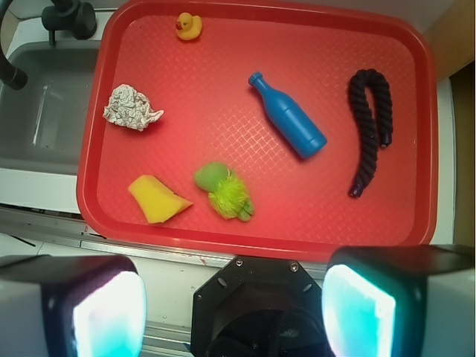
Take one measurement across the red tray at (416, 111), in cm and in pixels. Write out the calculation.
Real size: about 42.0 cm
Edges: (88, 110), (437, 145)
Size in pixels = sqrt((437 - 88)^2 + (145 - 110)^2) = 351 px
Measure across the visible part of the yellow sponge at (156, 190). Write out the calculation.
Real size: about 5.4 cm
Edges: (146, 174), (172, 216)
Size in pixels = sqrt((172 - 146)^2 + (216 - 174)^2) = 49 px
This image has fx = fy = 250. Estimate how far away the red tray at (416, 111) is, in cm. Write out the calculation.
Distance from the camera = focal length * real size / size in pixels = 250 * 42.0 / 351 = 29.9 cm
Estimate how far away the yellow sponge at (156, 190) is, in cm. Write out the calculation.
Distance from the camera = focal length * real size / size in pixels = 250 * 5.4 / 49 = 27.6 cm
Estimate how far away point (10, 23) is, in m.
0.339
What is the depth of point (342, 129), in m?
0.288
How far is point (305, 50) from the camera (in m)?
0.298
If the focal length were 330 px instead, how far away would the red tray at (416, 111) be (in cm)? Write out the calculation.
Distance from the camera = focal length * real size / size in pixels = 330 * 42.0 / 351 = 39.5 cm
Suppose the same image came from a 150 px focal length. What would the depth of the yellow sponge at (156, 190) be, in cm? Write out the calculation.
Distance from the camera = focal length * real size / size in pixels = 150 * 5.4 / 49 = 16.5 cm
